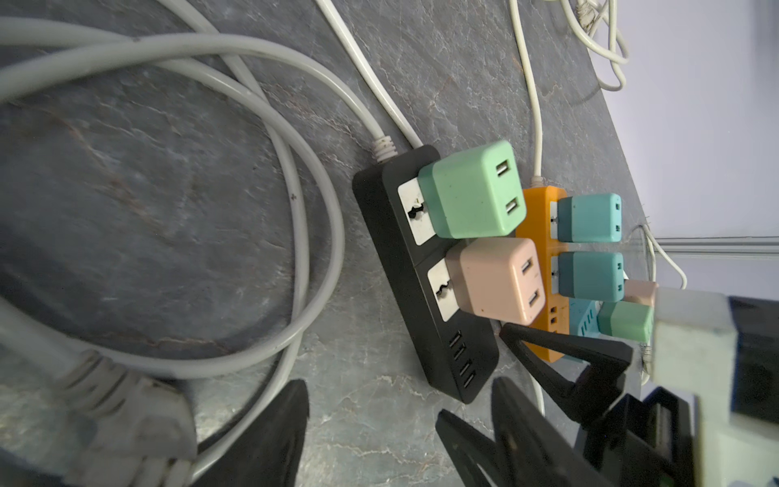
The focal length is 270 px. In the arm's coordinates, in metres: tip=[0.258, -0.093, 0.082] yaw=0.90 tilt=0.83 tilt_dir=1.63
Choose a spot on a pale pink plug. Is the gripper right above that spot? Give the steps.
Pale pink plug: at (493, 268)
Going straight down, the gripper lands at: (308, 344)
Gap right in the image ≈ 0.072 m
Gap up in the image ≈ 0.039 m
Image right, in the arm's axes = (cos(yaw), sin(yaw)) = (cos(0.90), sin(0.90)) = (0.622, 0.783)
Image up, in the arm's axes = (-sin(yaw), cos(yaw)) = (-0.783, 0.622)
Move = gap right * image right + gap up * image up = 0.072 * (0.622, 0.783) + 0.039 * (-0.783, 0.622) = (0.014, 0.081) m
Goal = tip + move = (0.258, -0.093) + (0.014, 0.081) = (0.272, -0.012) m
Length of the move = sqrt(0.014^2 + 0.081^2) = 0.082 m
Lined up (within 0.02 m)? 0.082 >= 0.02, so no
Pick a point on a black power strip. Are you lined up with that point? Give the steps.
Black power strip: at (455, 345)
Going straight down, the gripper lands at: (308, 344)
Gap right in the image ≈ 0.084 m
Gap up in the image ≈ -0.010 m
Image right, in the arm's axes = (cos(yaw), sin(yaw)) = (cos(0.90), sin(0.90)) = (0.622, 0.783)
Image up, in the arm's axes = (-sin(yaw), cos(yaw)) = (-0.783, 0.622)
Move = gap right * image right + gap up * image up = 0.084 * (0.622, 0.783) + (-0.010) * (-0.783, 0.622) = (0.060, 0.060) m
Goal = tip + move = (0.258, -0.093) + (0.060, 0.060) = (0.318, -0.033) m
Length of the move = sqrt(0.060^2 + 0.060^2) = 0.085 m
Lined up (within 0.02 m)? 0.085 >= 0.02, so no
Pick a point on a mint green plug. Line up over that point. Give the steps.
Mint green plug: at (469, 185)
Going straight down, the gripper lands at: (308, 344)
Gap right in the image ≈ 0.050 m
Gap up in the image ≈ 0.077 m
Image right, in the arm's axes = (cos(yaw), sin(yaw)) = (cos(0.90), sin(0.90)) = (0.622, 0.783)
Image up, in the arm's axes = (-sin(yaw), cos(yaw)) = (-0.783, 0.622)
Move = gap right * image right + gap up * image up = 0.050 * (0.622, 0.783) + 0.077 * (-0.783, 0.622) = (-0.029, 0.087) m
Goal = tip + move = (0.258, -0.093) + (-0.029, 0.087) = (0.229, -0.006) m
Length of the move = sqrt((-0.029)^2 + 0.087^2) = 0.092 m
Lined up to begin with (within 0.02 m)? 0.092 >= 0.02, so no
